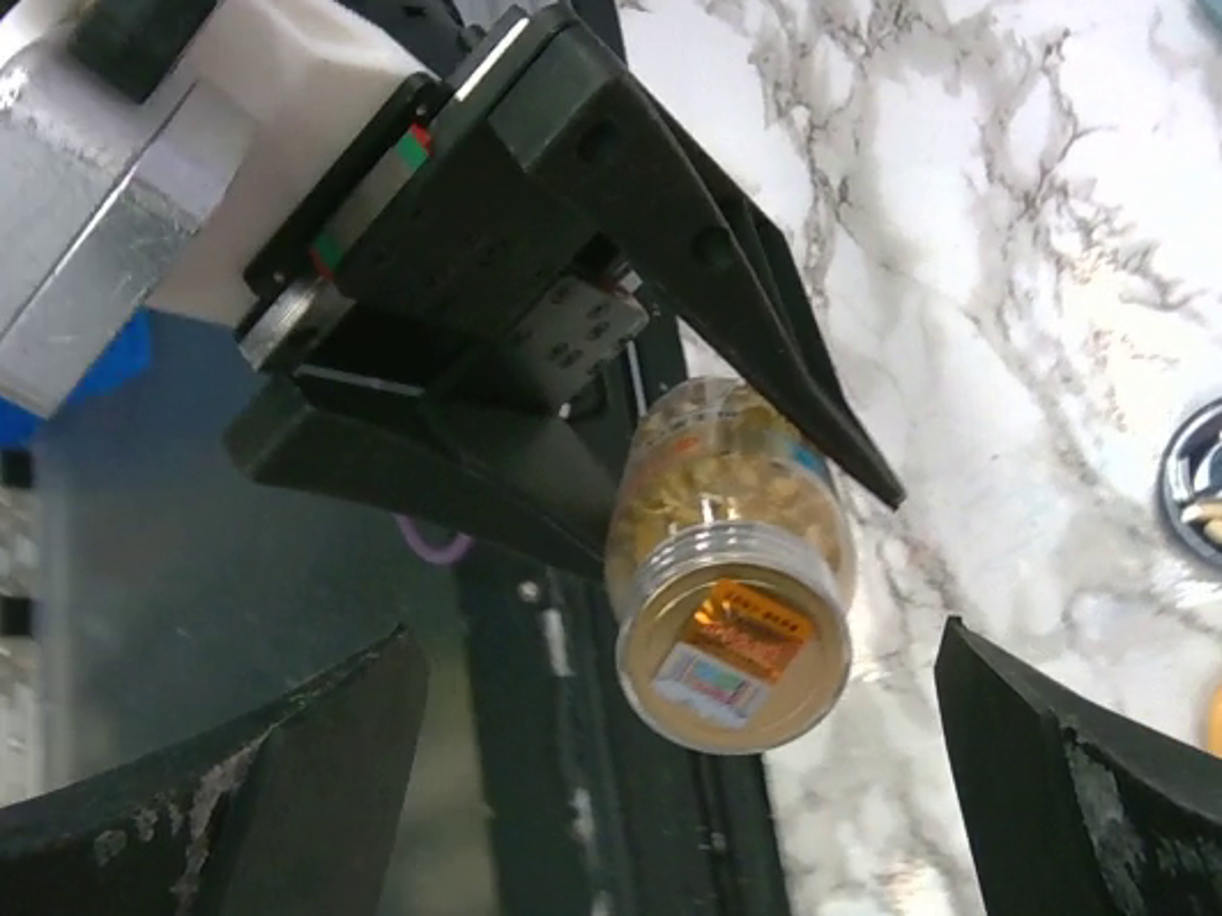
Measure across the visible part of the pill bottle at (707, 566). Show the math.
Real size ≈ 4.9 cm
Edges: (606, 566), (854, 566)
Size in the image = 854 - 606 = 248 px
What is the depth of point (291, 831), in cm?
9.9
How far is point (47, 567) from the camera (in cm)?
67.3
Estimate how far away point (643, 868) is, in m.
0.44
